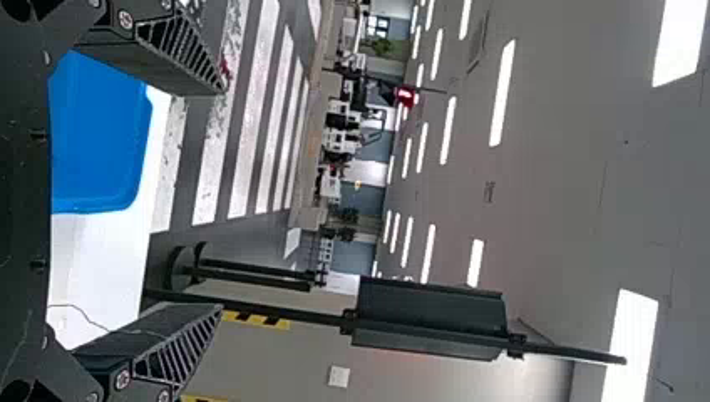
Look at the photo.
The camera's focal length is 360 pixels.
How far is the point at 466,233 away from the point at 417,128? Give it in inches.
156.4 inches
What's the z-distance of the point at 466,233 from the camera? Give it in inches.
186.0 inches
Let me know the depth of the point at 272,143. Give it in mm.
4119 millimeters
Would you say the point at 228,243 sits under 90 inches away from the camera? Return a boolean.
false
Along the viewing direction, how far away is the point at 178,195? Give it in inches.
83.8 inches
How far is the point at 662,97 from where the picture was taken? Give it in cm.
199.6 centimeters
